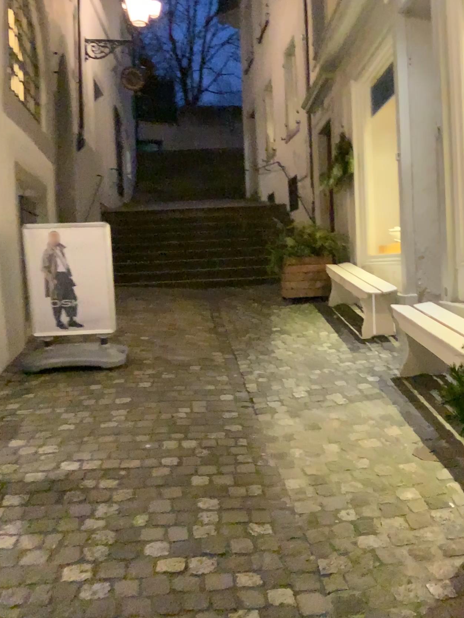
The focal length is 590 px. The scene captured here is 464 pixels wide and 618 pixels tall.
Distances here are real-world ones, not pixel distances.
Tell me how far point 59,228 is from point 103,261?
1.38ft

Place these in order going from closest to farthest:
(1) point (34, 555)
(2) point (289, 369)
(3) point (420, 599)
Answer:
(3) point (420, 599)
(1) point (34, 555)
(2) point (289, 369)

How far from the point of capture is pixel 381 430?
3128 mm

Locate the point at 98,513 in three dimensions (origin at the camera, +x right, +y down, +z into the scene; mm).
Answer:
(-543, 832, 2427)

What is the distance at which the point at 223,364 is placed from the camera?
15.3 feet

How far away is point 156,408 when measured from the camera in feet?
12.0

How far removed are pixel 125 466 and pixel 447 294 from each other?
2.33m

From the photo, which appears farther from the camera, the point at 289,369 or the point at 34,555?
the point at 289,369

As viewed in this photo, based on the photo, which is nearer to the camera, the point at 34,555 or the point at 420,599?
the point at 420,599

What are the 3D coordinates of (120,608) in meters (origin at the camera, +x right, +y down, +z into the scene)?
(-0.35, 0.93, 1.88)

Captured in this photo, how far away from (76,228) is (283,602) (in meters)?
3.34

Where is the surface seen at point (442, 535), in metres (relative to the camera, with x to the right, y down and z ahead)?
(0.76, 0.82, 2.16)

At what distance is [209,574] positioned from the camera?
2.05m

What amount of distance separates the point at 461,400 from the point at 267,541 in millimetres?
942

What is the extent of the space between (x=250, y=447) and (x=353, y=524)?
34.9 inches

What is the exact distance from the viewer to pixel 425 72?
4517 millimetres

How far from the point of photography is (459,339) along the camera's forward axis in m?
3.10

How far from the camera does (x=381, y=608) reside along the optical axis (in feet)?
6.11

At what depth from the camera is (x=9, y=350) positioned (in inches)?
174

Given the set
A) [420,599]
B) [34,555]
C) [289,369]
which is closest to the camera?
[420,599]

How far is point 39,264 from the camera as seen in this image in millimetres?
4560

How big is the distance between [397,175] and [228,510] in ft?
11.3
